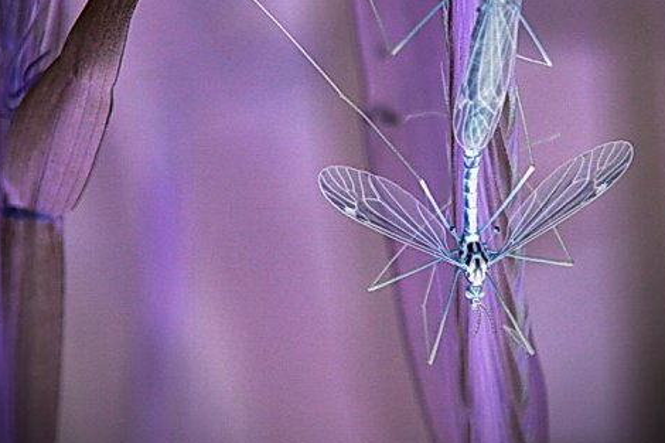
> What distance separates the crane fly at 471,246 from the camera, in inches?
Approximately 5.1 in
